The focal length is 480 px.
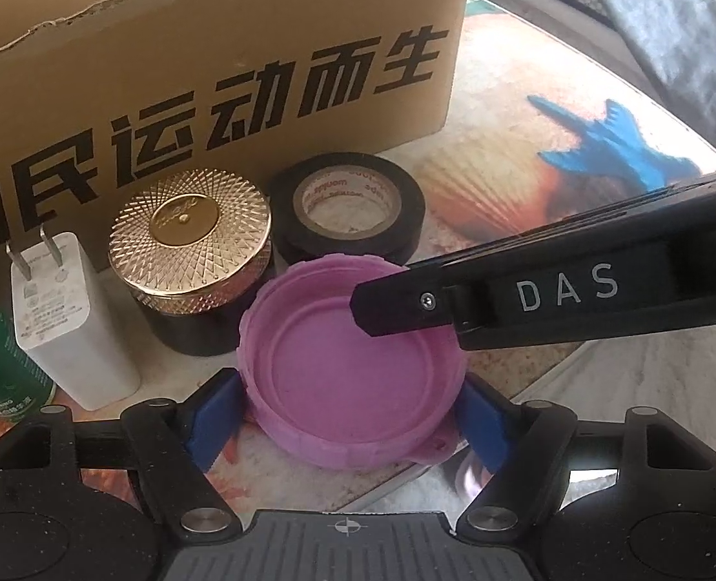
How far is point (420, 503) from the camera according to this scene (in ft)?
0.472

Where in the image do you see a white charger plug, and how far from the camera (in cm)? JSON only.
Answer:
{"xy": [70, 318], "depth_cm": 12.5}

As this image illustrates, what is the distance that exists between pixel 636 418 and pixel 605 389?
9.0 centimetres

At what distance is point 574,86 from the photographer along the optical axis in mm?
300

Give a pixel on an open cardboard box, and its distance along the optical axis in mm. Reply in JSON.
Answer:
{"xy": [194, 86], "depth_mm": 154}

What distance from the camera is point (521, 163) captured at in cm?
24.2

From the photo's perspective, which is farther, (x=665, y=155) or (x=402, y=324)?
(x=665, y=155)

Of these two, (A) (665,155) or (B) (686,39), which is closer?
(A) (665,155)

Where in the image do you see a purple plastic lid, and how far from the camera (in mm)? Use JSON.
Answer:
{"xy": [348, 376], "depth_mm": 141}

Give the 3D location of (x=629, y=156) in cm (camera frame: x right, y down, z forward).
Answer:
(16.6, -8.0, 25.5)

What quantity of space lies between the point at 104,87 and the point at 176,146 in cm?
4.0

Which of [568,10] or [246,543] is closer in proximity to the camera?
[246,543]

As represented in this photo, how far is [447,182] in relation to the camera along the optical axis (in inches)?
9.04

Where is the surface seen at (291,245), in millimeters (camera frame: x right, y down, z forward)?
(-26, -17, 186)

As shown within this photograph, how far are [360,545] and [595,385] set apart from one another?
0.471 feet

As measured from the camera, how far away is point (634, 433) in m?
0.082

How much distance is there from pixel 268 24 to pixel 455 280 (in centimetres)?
11.6

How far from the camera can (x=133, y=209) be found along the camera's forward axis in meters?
0.154

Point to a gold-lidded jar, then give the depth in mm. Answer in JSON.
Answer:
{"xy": [194, 254], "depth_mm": 144}

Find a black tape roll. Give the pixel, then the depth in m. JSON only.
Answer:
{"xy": [348, 209], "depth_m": 0.209}

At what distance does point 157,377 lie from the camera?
0.165 meters

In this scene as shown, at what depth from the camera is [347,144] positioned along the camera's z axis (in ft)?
0.729
